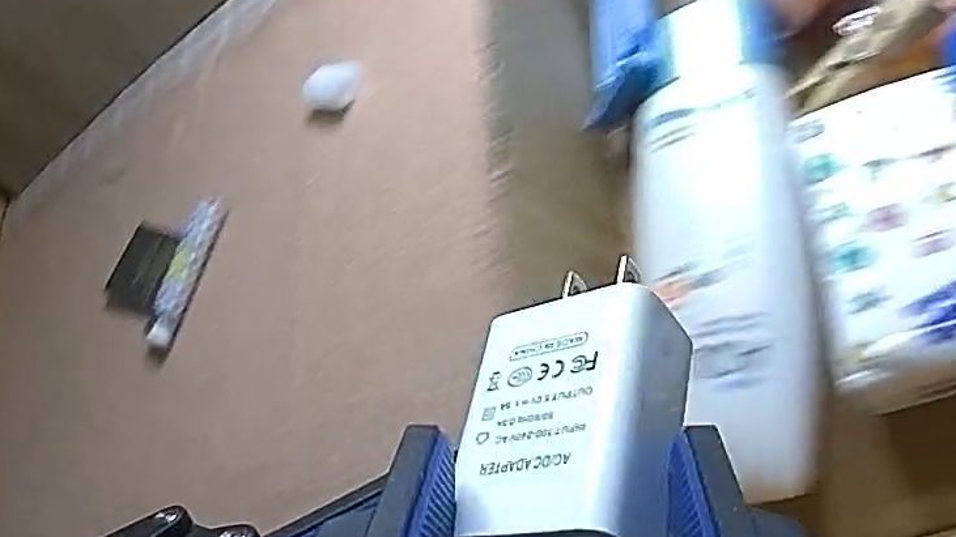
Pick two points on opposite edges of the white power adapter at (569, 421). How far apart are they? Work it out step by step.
Real span ≈ 3.3 cm
Edge pixels: (468, 410), (677, 433)
Apparent span = √((677 - 468)² + (433 - 410)²) = 210 px
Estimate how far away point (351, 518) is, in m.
0.10
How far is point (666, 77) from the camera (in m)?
0.23
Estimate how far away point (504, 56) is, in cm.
22.9
